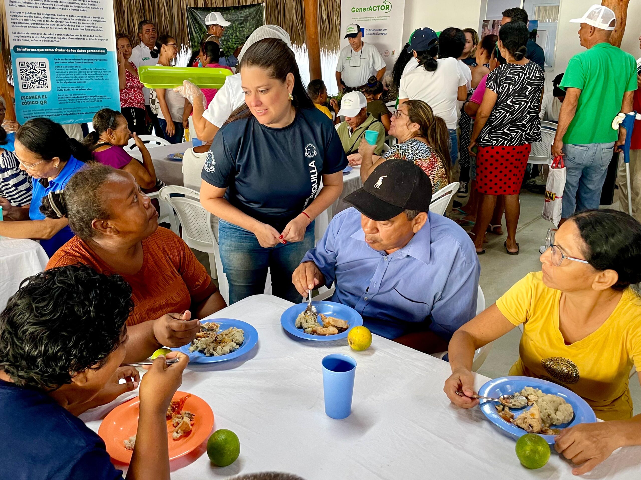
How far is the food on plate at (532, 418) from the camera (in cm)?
116.5
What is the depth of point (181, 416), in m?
1.134
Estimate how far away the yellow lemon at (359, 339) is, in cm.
144.5
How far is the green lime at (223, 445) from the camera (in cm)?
101.5
